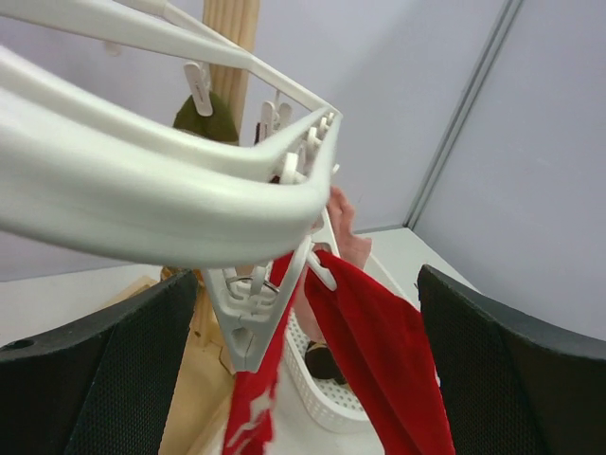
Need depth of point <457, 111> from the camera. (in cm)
It's about 89.3 cm away.
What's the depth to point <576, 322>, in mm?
About 745 mm.
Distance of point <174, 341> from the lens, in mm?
Around 126 mm.
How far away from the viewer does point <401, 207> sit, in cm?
Maybe 101.6 cm.
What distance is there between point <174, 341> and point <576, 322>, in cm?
I get 87.0 cm.
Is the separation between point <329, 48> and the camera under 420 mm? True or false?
false
